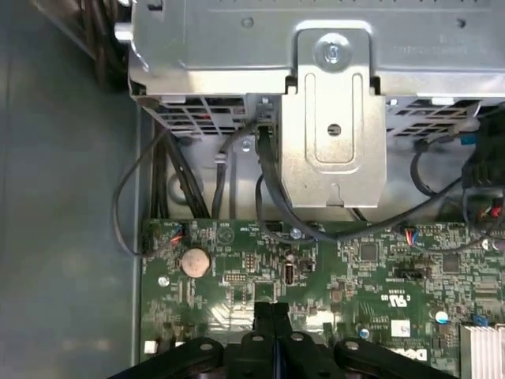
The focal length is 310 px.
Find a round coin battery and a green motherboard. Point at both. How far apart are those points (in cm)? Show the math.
Round coin battery: at (195, 263), depth: about 21.8 cm
Green motherboard: at (371, 276), depth: about 22.1 cm
Difference across the image: about 12.4 cm
Depth difference = 22.1 - 21.8 = 0.3 cm
Straight-line distance = sqrt(difference across the image^2 + depth difference^2) = sqrt(12.4^2 + 0.3^2) = 12.4 cm
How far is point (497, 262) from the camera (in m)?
0.219
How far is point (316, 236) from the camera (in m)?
0.190
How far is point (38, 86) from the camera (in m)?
0.115
